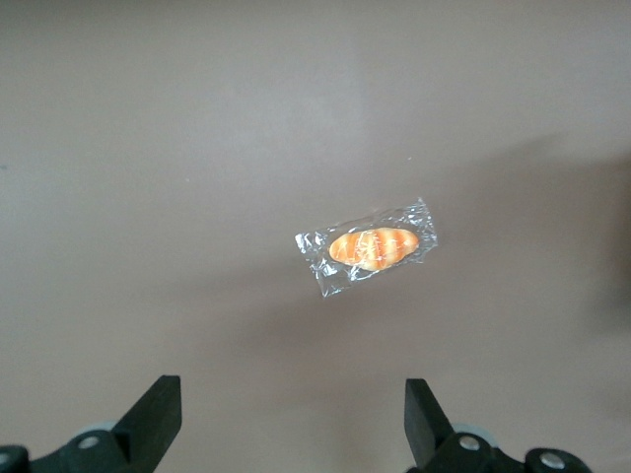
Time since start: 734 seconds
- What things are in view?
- A bread roll in a clear wrapper lies on a plain pale surface, with two black gripper fingers at the bottom edge.
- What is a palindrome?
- A palindrome is a word or phrase that reads the same forwards and backwards.
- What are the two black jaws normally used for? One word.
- Gripping
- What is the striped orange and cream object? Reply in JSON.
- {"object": "bread roll"}
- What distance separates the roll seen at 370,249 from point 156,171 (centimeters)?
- 33.6 cm
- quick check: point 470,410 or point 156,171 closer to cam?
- point 156,171
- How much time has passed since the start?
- 734 seconds have passed since the start.
